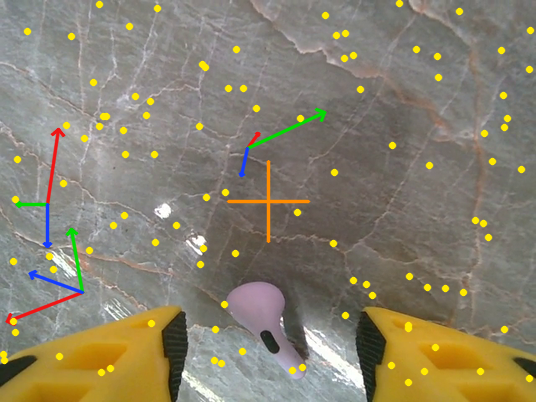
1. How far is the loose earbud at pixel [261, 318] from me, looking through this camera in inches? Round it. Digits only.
3
